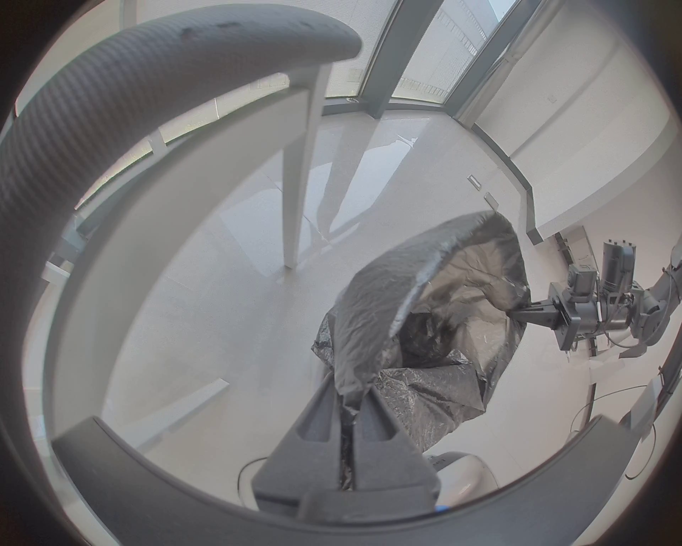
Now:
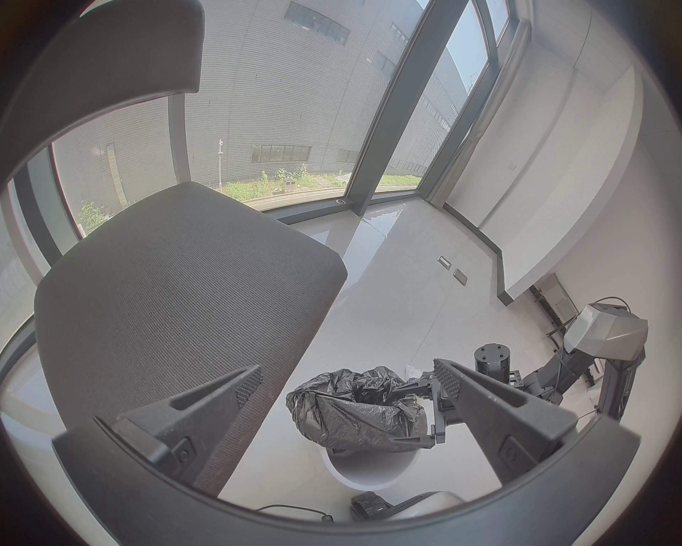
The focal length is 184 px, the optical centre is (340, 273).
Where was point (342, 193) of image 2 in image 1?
[354, 92]
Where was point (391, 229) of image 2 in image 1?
[415, 138]
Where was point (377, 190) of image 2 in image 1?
[395, 95]
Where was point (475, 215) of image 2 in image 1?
[507, 143]
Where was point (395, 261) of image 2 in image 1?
[420, 170]
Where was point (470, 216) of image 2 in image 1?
[501, 143]
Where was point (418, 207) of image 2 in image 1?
[444, 122]
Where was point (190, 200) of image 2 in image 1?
out of view
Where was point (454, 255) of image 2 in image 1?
[484, 178]
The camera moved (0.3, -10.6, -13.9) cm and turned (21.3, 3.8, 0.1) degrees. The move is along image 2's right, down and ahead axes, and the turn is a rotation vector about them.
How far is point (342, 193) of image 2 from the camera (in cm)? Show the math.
Match in image 1: (354, 92)
Lens distortion: too large to triangulate
Depth by eye ≈ 125.1 cm
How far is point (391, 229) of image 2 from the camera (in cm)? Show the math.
Match in image 1: (415, 138)
Lens distortion: too large to triangulate
Depth by eye ≈ 131.7 cm
